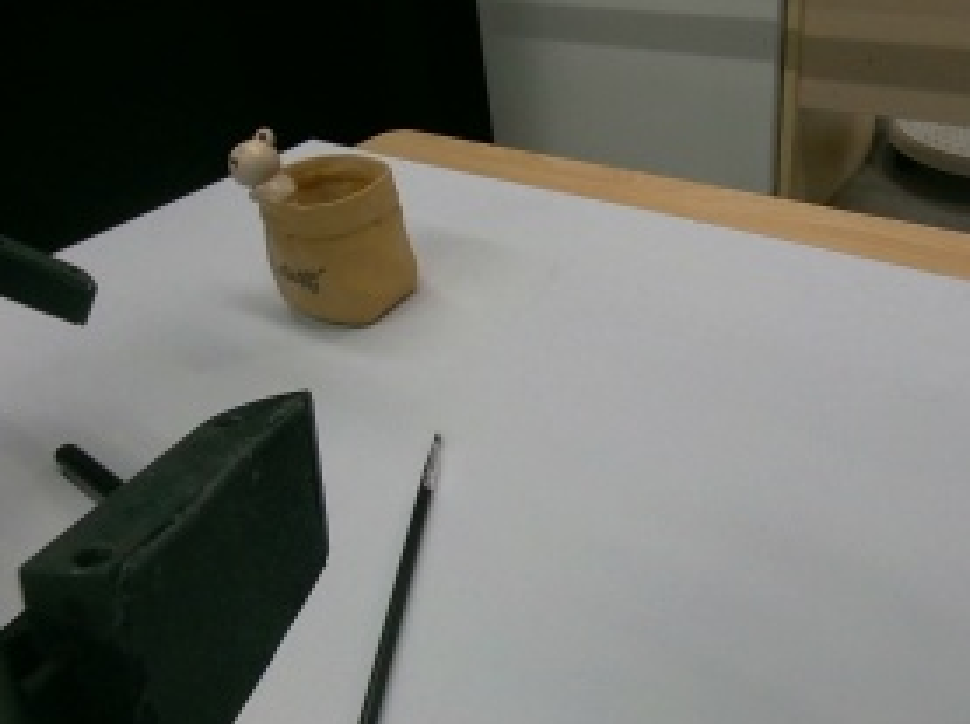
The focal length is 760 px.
Tell me how wide the tan bag-shaped pen holder near (341, 253) is. Answer: The tan bag-shaped pen holder near (341, 253): about 0.072 m.
What's the biggest dimension of the tan bag-shaped pen holder near (341, 253)? Answer: Probably 0.101 m.
How far does the camera sit from the tan bag-shaped pen holder near (341, 253)? Answer: Roughly 0.409 m.
